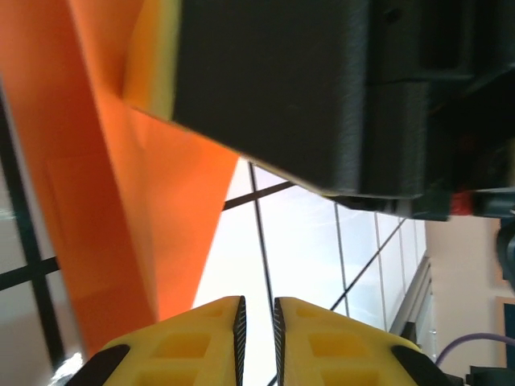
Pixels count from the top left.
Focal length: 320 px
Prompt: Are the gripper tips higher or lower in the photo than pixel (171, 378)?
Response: Higher.

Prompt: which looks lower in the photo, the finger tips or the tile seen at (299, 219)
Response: The finger tips.

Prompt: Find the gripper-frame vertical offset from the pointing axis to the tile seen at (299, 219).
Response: 2.9 cm down.

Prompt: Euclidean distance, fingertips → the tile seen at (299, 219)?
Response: About 10.9 cm.

